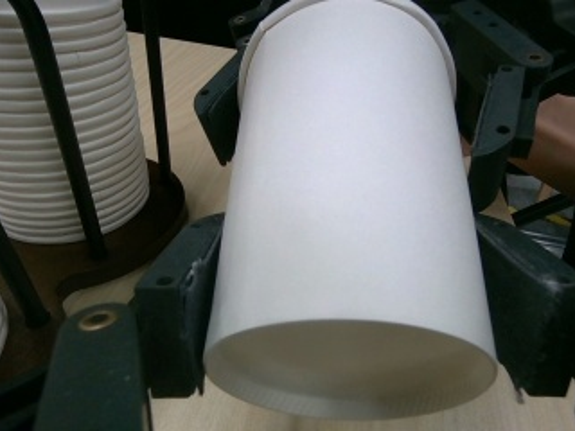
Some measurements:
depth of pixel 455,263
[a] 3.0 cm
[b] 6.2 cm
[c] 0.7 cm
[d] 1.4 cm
b
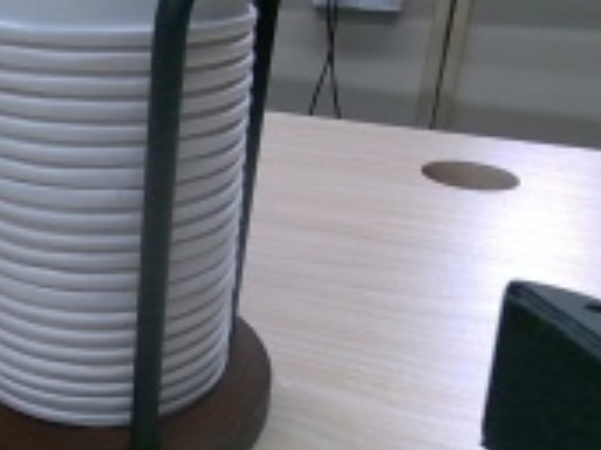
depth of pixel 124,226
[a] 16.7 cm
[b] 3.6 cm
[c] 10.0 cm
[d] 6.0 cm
a
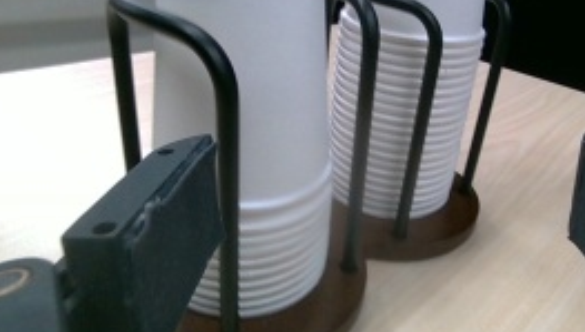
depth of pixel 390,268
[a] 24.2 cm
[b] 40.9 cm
a
